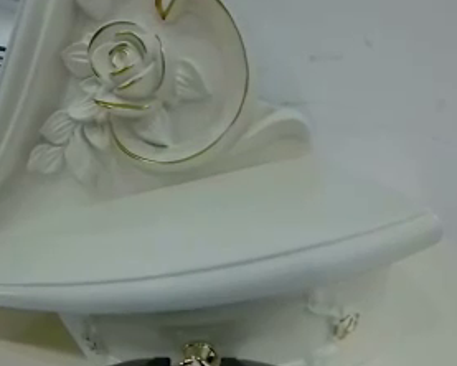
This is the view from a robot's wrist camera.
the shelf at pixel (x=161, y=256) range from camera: 8.6 centimeters.
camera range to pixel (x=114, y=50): 16.3 centimeters.
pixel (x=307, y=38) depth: 17.6 centimeters.
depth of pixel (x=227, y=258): 7.6 centimeters.
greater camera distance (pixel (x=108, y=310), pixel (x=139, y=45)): Pixel (x=139, y=45).
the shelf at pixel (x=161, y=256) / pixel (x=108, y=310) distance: 2.7 centimeters.
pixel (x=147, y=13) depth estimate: 16.6 centimeters.
